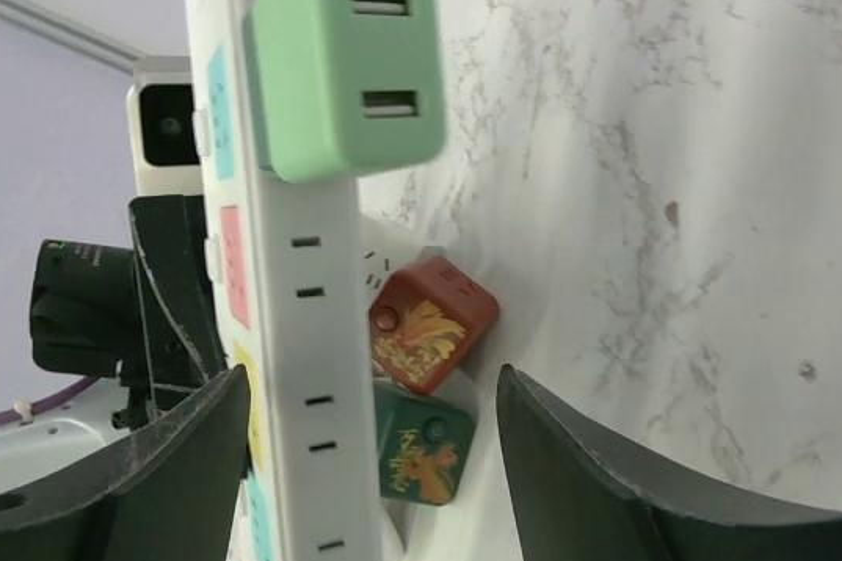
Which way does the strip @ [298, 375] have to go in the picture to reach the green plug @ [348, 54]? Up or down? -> up
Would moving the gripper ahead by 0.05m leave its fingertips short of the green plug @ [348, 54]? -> nope
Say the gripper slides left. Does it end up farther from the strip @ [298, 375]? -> nope
